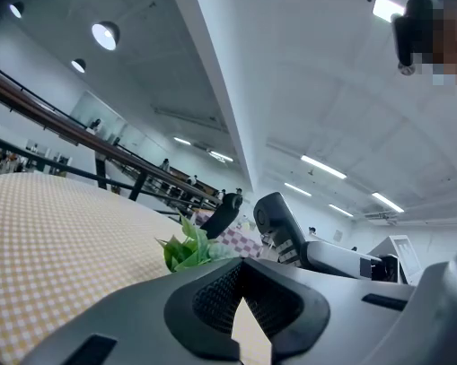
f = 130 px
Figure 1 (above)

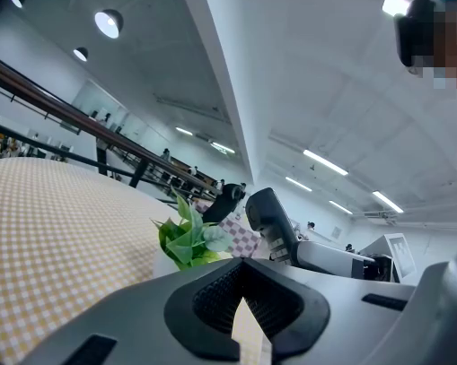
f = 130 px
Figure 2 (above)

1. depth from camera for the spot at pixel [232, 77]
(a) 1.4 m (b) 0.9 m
a
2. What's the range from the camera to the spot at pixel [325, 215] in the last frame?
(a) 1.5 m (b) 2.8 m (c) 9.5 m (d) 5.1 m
d
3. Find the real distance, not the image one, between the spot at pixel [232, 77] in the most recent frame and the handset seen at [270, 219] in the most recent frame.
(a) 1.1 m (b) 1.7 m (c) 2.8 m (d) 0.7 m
b
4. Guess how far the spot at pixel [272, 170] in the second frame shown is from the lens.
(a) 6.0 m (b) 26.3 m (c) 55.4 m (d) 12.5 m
a
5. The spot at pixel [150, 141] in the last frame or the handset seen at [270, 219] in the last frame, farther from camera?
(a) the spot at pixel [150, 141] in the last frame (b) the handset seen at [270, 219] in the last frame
a
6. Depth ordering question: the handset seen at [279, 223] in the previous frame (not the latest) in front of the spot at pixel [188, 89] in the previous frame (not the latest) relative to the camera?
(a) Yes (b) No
a
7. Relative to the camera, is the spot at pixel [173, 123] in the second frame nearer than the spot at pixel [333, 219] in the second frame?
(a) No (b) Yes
a
